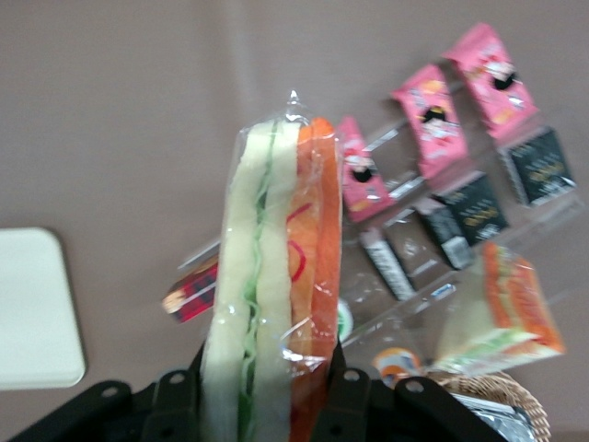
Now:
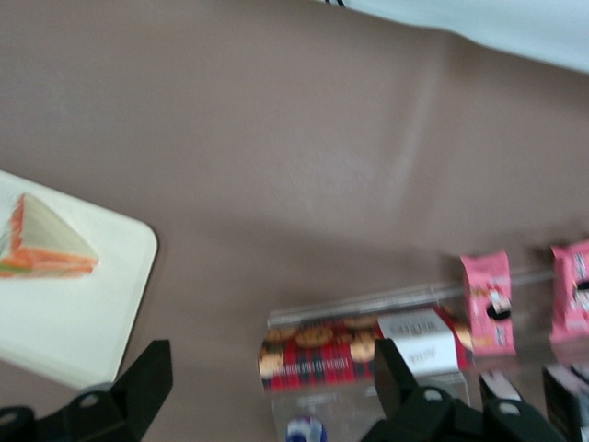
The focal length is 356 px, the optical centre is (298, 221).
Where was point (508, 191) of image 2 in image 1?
[345, 56]
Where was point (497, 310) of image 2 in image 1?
[363, 172]
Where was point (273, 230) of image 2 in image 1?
[152, 186]
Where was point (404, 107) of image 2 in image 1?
[213, 15]
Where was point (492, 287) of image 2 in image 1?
[348, 153]
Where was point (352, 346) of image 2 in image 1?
hidden
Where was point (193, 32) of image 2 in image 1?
out of view
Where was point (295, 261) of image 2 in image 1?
[184, 204]
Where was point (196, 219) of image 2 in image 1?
[81, 205]
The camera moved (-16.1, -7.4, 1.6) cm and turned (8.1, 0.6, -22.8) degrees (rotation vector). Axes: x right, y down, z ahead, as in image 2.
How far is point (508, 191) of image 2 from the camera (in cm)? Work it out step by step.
Same point in image 1: (345, 56)
Lens distortion: small
With the camera's turn undone = (345, 56) rotated by (-8.1, -0.6, 22.8) degrees = (387, 141)
Disparity in x = 387 − 508 = -121 px
Pixels from centre = 387 − 298 = 89 px
Depth = (focal length × move right − pixels from centre × move ahead) / disparity = (356 × (-16.1) − 89 × 1.6) / (-121) = (-5731.6 − 142.4) / (-121) = -5874 / (-121) = 48.5 cm
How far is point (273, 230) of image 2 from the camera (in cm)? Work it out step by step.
Same point in image 1: (152, 186)
Lens distortion: small
With the camera's turn undone = (152, 186) rotated by (-8.1, -0.6, 22.8) degrees = (165, 181)
Disparity in x = 165 − 273 = -108 px
Pixels from centre = 165 − 298 = -133 px
Depth = (focal length × move right − pixels from centre × move ahead) / disparity = (356 × (-16.1) − (-133) × 1.6) / (-108) = (-5731.6 − (-212.8)) / (-108) = -5518.8 / (-108) = 51.1 cm
